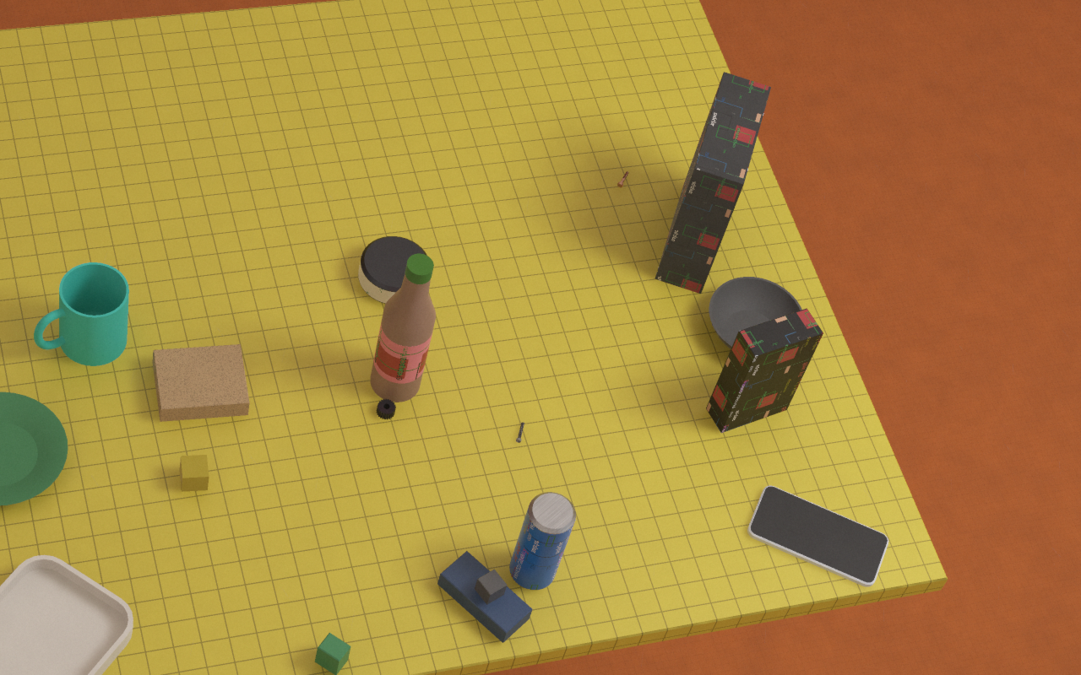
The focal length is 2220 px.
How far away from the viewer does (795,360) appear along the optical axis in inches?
102.59

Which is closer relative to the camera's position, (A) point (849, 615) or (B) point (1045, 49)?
(A) point (849, 615)

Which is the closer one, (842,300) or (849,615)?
(849,615)

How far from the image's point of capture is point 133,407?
255.3 centimetres

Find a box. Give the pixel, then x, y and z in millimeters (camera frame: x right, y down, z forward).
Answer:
(713, 182), at (204, -183, 2630)

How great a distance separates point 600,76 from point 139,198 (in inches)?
25.63

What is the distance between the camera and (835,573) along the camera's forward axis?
2.584 metres

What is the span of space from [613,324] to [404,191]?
1.044 feet

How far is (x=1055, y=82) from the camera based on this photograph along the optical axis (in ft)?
14.214

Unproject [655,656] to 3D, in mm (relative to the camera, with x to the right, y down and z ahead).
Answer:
(179, 494, 3441)

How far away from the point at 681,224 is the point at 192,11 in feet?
5.364

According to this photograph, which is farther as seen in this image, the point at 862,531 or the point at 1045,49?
the point at 1045,49

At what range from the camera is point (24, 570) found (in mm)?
2394

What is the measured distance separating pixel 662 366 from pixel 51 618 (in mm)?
800

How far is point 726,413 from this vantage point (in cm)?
264.6

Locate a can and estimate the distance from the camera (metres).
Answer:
(542, 540), 2.412 metres

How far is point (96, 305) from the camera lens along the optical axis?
8.547ft

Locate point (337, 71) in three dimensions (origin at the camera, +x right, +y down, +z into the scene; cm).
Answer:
(-26.6, -34.8, 290.4)

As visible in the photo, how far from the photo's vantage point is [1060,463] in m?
3.794
